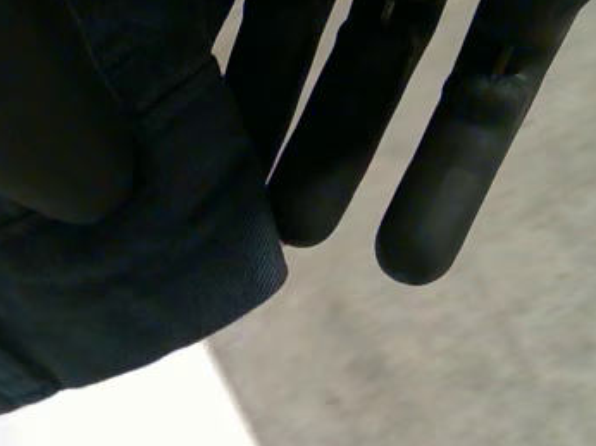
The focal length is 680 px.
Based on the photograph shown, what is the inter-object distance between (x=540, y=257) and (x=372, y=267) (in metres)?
0.16

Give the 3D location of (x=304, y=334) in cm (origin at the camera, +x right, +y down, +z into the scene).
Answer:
(0.5, 12.2, 74.1)

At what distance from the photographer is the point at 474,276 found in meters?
0.69

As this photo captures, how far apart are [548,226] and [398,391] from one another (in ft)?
0.72

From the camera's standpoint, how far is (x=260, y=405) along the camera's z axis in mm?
762

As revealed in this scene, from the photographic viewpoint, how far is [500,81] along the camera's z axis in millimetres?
120

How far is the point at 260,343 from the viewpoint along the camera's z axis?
75.8 centimetres

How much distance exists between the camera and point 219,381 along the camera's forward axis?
2.500 feet

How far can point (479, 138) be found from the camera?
0.398 ft

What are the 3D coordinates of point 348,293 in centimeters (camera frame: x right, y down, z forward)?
(5.2, 7.5, 72.4)

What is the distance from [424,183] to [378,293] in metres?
0.60

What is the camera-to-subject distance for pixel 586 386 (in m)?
0.66

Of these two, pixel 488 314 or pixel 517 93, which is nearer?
pixel 517 93

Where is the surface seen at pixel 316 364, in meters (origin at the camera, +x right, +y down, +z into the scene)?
(0.019, 0.154, 0.739)

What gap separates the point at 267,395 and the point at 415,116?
0.34 meters

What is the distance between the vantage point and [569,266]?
659 mm

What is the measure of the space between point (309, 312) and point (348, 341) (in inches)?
2.05

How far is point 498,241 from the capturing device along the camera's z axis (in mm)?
677

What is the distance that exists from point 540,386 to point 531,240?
0.14 meters
